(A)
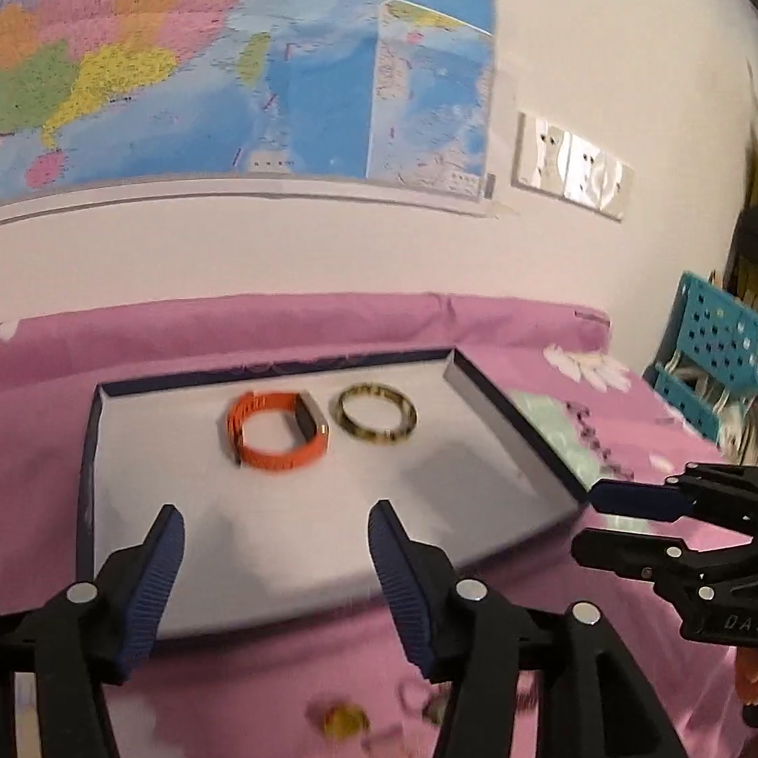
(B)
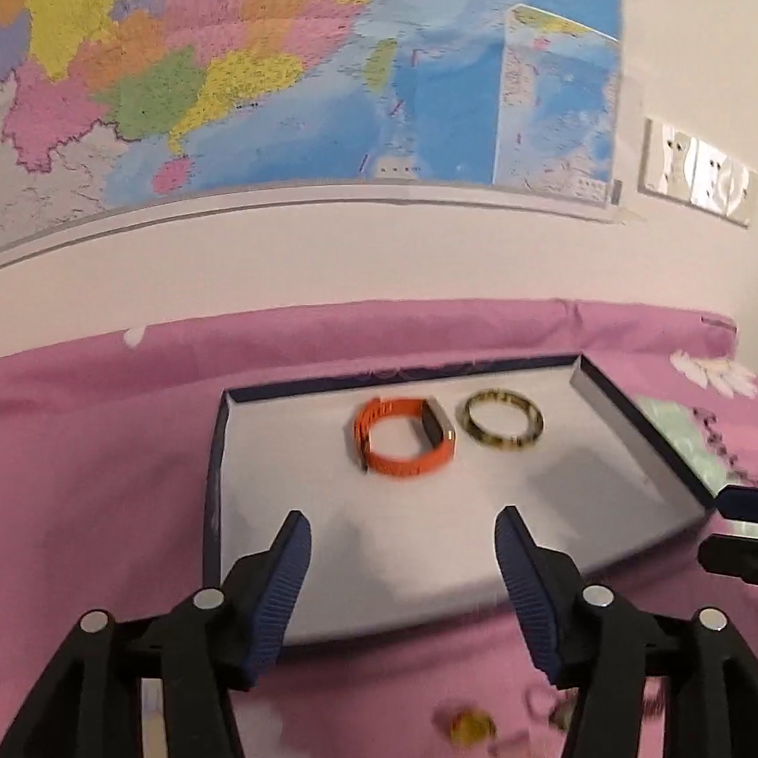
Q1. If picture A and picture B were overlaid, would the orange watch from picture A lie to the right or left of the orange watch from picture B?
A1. left

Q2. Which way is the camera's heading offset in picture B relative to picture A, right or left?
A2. left

